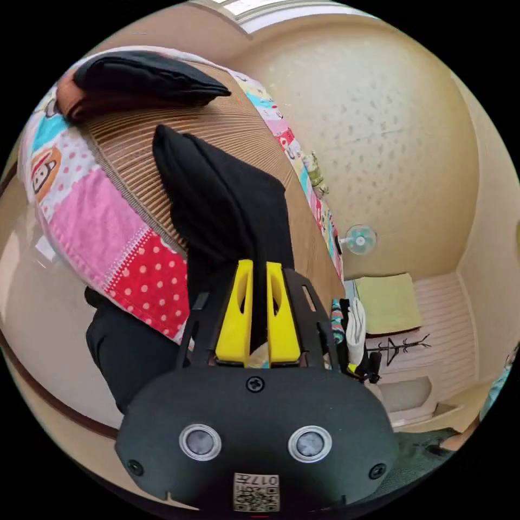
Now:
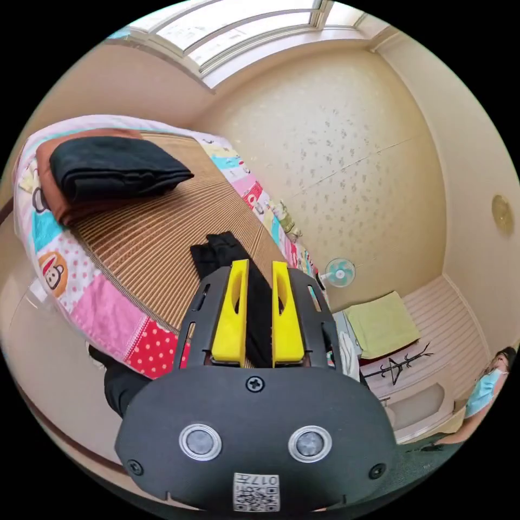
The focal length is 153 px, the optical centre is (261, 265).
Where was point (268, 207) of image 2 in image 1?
[298, 155]
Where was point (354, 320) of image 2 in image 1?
[363, 292]
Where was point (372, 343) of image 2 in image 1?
[376, 319]
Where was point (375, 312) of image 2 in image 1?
[385, 290]
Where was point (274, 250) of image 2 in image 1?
[302, 198]
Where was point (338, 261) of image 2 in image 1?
[360, 227]
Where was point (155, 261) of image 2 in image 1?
hidden
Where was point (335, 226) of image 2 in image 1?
[365, 191]
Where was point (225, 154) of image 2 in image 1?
[258, 94]
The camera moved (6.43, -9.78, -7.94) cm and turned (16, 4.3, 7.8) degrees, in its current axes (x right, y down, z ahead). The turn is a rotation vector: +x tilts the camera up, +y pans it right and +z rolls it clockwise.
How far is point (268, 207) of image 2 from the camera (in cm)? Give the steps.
Same point in image 1: (298, 155)
Lens distortion: too large to triangulate
Depth ≈ 166.9 cm
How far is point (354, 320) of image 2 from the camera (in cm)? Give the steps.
Same point in image 1: (363, 292)
Lens distortion: too large to triangulate
Depth ≈ 258.4 cm
